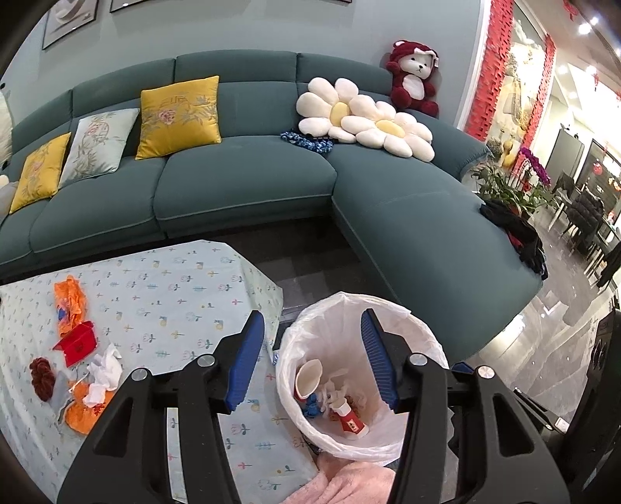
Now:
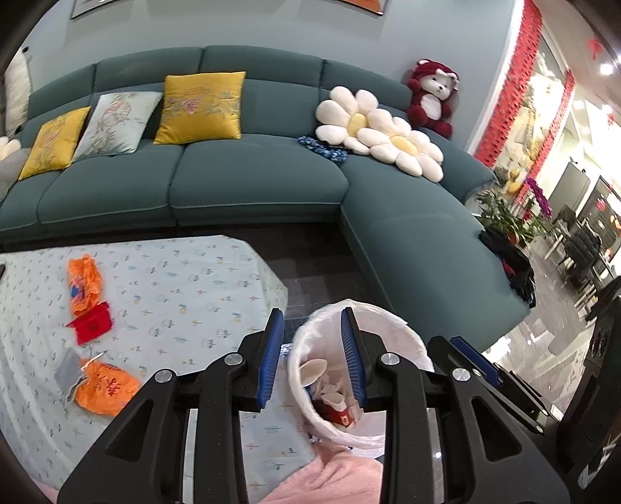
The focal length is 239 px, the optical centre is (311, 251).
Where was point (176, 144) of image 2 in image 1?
[157, 157]
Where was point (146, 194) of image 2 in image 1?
[130, 209]
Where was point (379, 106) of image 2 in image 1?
[359, 92]
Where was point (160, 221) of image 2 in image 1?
[148, 235]
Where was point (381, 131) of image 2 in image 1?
[365, 117]
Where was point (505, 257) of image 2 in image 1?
[510, 229]
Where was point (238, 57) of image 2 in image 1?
[211, 62]
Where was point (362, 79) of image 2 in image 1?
[339, 68]
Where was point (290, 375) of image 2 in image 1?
[278, 383]
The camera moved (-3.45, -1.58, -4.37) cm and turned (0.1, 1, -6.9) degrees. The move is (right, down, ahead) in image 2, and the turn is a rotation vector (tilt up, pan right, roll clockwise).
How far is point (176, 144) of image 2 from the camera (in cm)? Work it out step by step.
In image 1: (157, 157)
Lens distortion: too large to triangulate
Depth by eye ~ 89.9 cm
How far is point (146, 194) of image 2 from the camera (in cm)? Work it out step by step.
In image 1: (130, 209)
Lens distortion: too large to triangulate
Depth by eye ~ 67.7 cm
